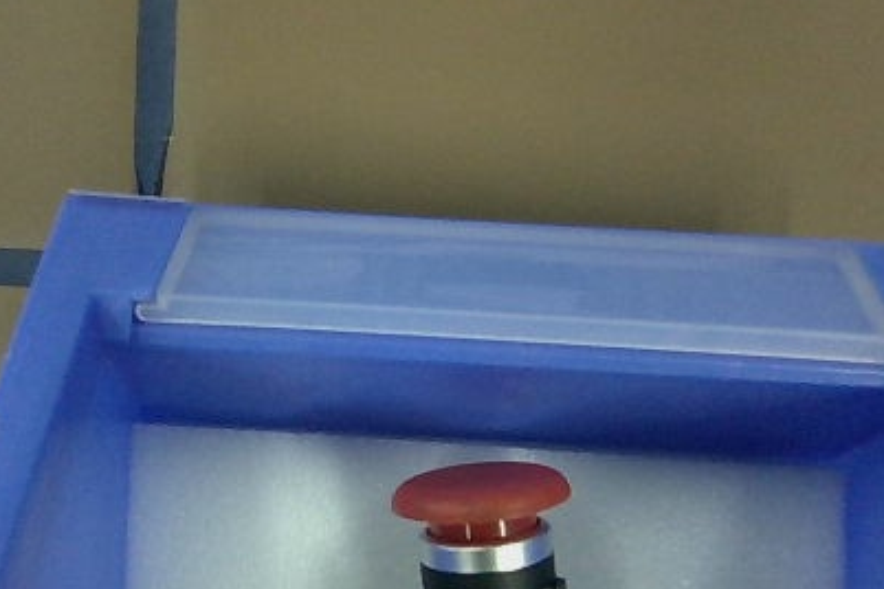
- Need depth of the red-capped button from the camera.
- 21.5 cm.
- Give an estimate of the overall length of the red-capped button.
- 3.9 cm.
